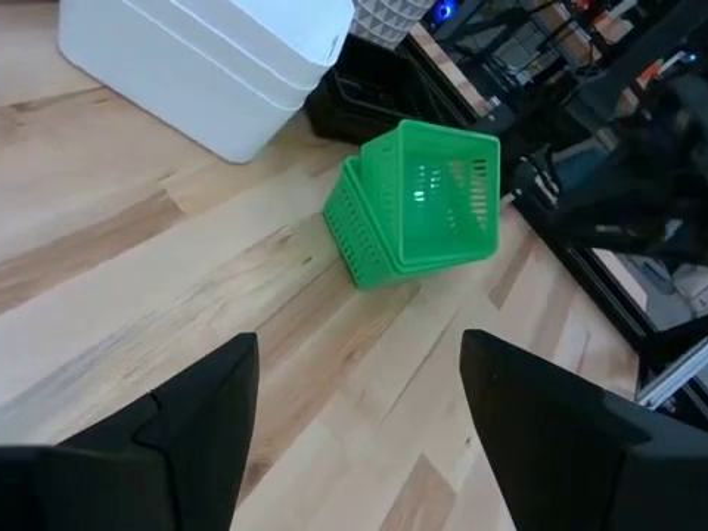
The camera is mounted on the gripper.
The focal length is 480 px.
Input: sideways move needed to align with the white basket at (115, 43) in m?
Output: Left 0.159 m.
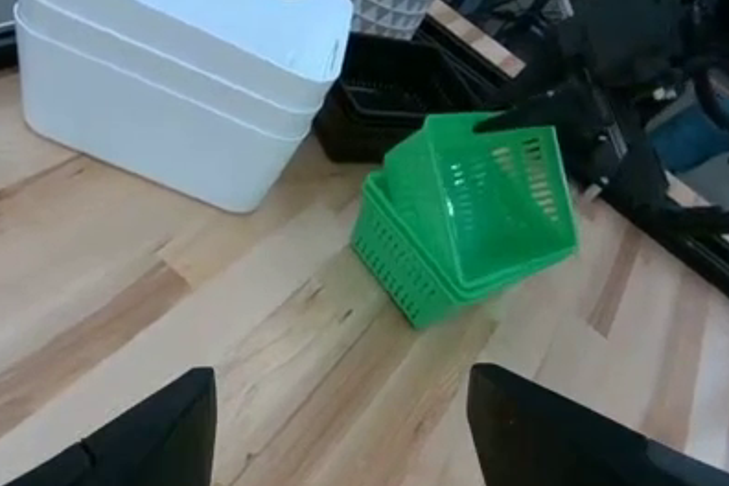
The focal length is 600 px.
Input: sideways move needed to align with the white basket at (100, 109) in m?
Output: Left 0.132 m.
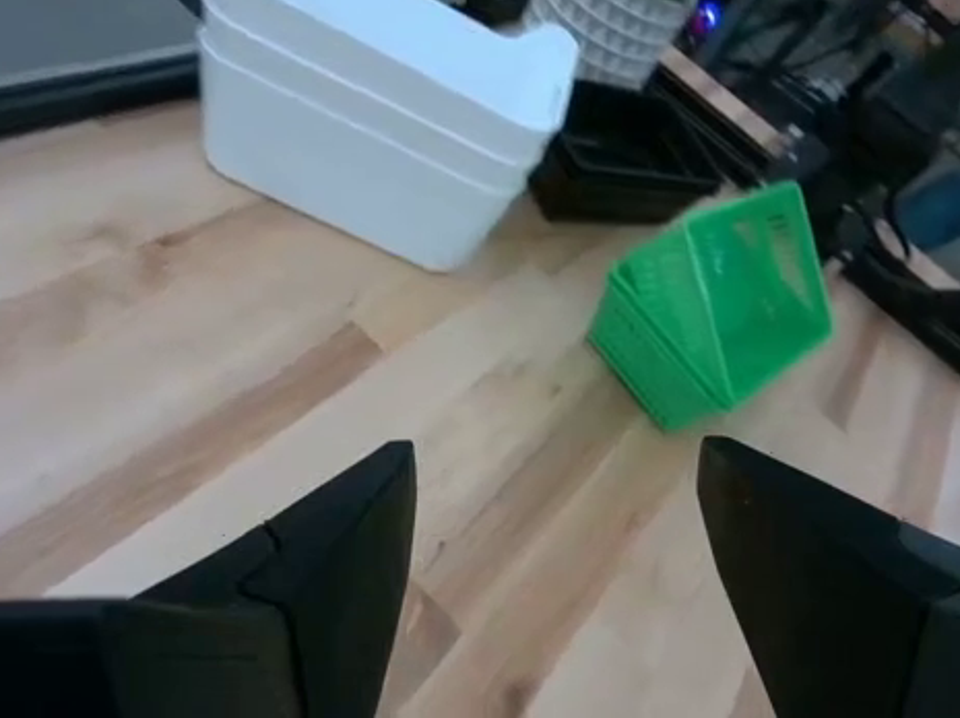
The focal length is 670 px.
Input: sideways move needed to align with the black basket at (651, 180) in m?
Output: Right 0.106 m.
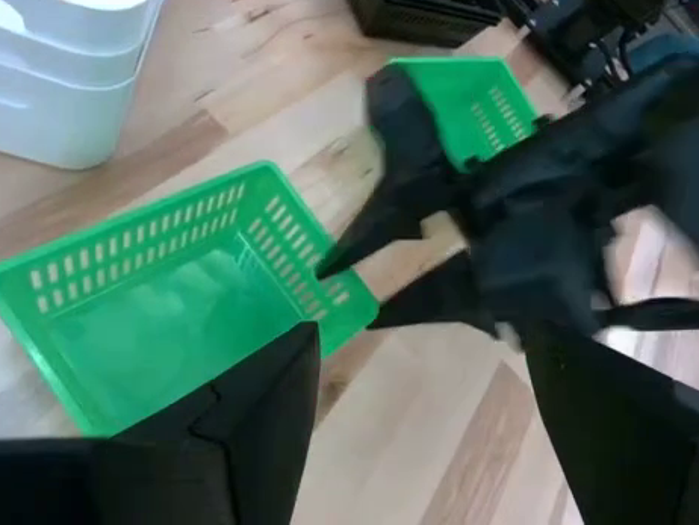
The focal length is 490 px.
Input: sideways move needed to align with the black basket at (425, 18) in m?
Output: Right 0.034 m.
